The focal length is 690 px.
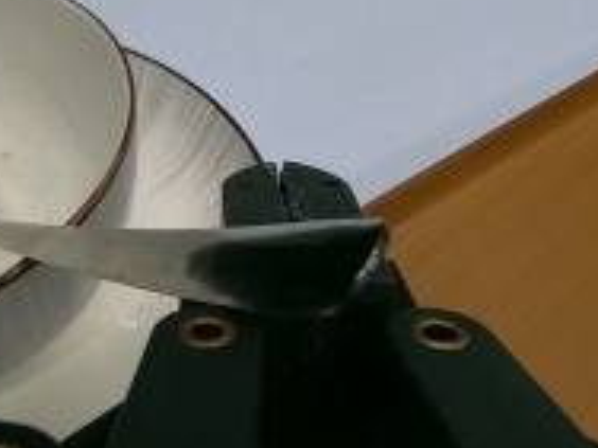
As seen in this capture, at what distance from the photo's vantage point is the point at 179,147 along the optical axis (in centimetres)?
21.2

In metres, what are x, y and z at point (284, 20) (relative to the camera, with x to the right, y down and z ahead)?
(-0.007, -0.090, 0.300)

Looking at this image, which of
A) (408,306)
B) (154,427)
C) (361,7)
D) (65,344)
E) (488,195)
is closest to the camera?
(154,427)

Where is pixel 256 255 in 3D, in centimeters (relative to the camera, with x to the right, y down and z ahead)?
(-0.5, 0.4, 8.2)

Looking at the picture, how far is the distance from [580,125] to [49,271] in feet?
0.718

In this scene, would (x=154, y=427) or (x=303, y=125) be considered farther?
(x=303, y=125)

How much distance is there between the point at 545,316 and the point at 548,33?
157mm

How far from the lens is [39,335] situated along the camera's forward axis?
0.133 metres

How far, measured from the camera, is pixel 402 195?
22.4cm

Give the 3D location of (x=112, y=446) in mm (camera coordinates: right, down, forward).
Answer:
(-15, 18, 57)

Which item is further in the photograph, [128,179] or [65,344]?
[65,344]

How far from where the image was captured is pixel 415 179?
0.228m

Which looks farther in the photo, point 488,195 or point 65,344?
point 488,195

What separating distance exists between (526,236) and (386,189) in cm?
4.7

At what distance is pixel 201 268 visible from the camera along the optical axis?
0.276ft

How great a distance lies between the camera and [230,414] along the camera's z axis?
6.2 centimetres

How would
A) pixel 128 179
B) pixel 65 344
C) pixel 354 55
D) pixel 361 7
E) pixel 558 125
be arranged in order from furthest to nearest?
pixel 361 7
pixel 354 55
pixel 558 125
pixel 65 344
pixel 128 179

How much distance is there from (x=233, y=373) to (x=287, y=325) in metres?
0.015

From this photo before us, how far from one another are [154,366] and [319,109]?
207 mm

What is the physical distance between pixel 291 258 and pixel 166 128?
0.476 feet

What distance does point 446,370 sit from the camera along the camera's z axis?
2.76 inches

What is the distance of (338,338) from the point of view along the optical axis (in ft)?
0.272

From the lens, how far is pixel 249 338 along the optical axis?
0.240 feet
